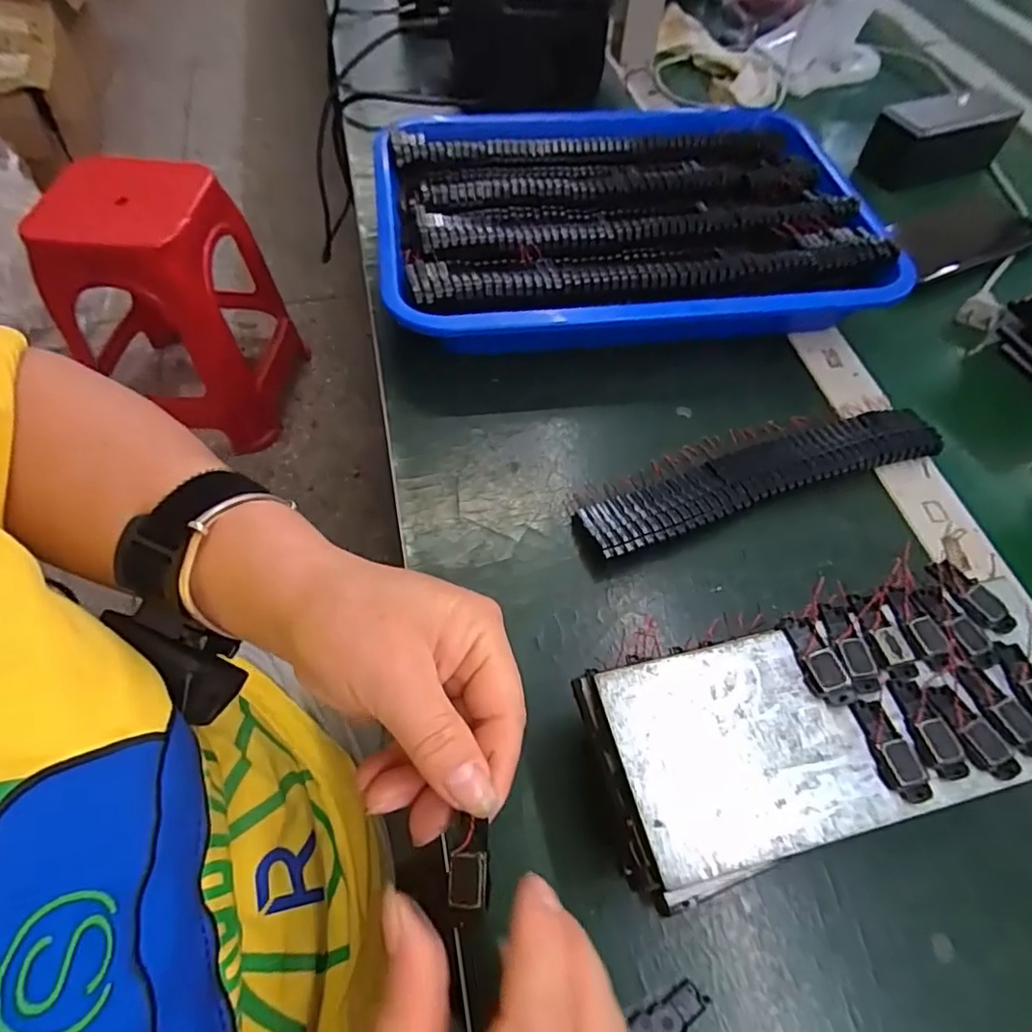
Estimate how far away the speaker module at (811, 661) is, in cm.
25.3
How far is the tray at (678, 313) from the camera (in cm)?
46.7
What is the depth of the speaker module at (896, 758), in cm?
23.5
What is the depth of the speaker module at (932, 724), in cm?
24.0
